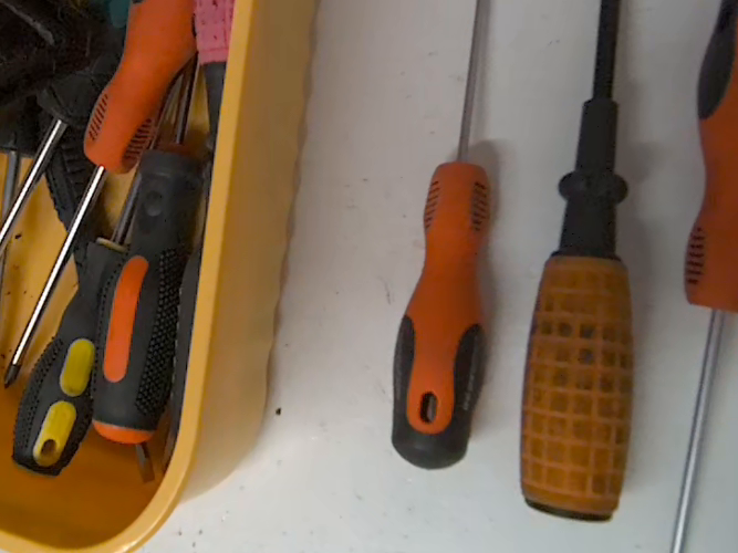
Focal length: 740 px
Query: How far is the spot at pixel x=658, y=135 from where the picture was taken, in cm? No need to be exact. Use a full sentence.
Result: From the lens, the spot at pixel x=658, y=135 is about 23 cm away.
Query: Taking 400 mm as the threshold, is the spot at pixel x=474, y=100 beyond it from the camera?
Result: Nope
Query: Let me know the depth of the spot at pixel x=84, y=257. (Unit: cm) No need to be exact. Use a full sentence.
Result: The distance between the lens and the spot at pixel x=84, y=257 is 26 cm.
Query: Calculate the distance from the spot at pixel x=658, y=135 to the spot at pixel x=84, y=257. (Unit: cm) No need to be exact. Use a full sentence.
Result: In the real scene, the spot at pixel x=658, y=135 and the spot at pixel x=84, y=257 are separated by 19 cm, point to point.
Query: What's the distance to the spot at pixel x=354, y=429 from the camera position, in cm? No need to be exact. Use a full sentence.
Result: The distance from the camera to the spot at pixel x=354, y=429 is 25 cm.
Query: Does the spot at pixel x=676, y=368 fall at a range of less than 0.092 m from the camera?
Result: Nope
